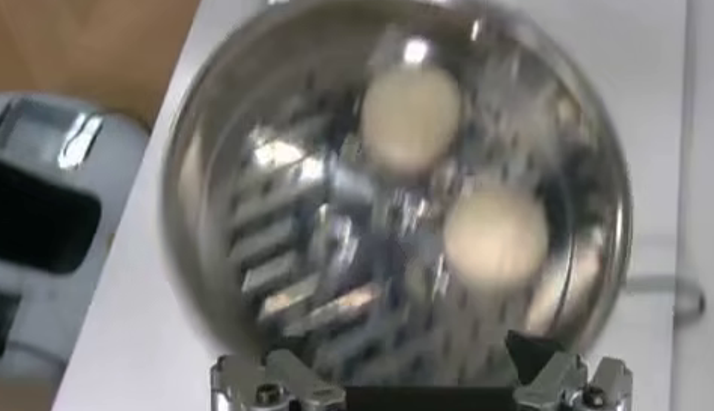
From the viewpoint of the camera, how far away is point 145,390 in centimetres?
46.8

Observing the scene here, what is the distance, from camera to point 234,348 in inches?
11.80

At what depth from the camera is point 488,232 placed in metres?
0.33

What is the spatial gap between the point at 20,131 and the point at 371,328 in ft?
3.55

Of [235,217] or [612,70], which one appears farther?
[612,70]

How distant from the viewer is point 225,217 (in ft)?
1.22

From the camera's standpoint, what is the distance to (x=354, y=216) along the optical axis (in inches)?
14.77

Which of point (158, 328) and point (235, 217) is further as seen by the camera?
point (158, 328)

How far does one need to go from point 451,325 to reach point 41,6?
5.125 ft

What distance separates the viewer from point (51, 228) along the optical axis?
0.92 meters

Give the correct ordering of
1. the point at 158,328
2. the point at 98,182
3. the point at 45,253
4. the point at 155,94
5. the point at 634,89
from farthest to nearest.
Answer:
the point at 155,94 → the point at 98,182 → the point at 45,253 → the point at 634,89 → the point at 158,328

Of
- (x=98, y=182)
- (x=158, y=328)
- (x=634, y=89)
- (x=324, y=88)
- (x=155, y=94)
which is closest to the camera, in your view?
(x=324, y=88)

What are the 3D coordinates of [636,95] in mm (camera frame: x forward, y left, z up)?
(588, -345, 136)

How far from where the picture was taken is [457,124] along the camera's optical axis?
37.8 cm

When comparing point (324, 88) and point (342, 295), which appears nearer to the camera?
point (342, 295)

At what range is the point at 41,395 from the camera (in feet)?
3.63

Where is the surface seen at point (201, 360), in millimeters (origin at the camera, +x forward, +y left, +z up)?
(478, 149, -149)

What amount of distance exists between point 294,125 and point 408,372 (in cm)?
20.6

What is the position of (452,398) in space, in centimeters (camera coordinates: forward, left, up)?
(15.6, -3.1, -6.3)

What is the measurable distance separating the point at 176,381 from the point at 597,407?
1.389 ft

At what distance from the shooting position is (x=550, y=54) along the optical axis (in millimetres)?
339

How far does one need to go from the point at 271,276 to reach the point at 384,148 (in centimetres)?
12.6

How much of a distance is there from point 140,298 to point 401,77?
1.086ft
